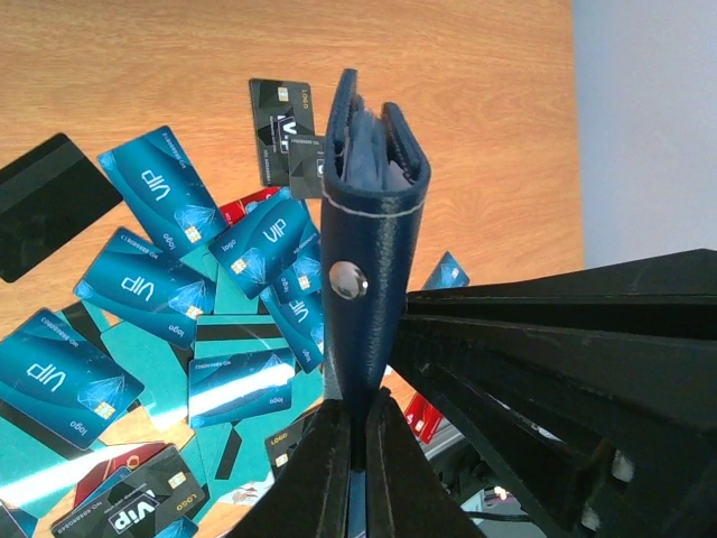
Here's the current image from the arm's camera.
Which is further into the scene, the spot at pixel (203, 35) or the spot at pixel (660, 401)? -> spot at pixel (203, 35)
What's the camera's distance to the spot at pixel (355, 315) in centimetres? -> 7.2
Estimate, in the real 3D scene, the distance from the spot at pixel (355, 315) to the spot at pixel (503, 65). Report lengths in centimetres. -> 54.3
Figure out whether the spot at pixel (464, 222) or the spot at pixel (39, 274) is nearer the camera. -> spot at pixel (39, 274)
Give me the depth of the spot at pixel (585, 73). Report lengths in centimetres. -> 62.5
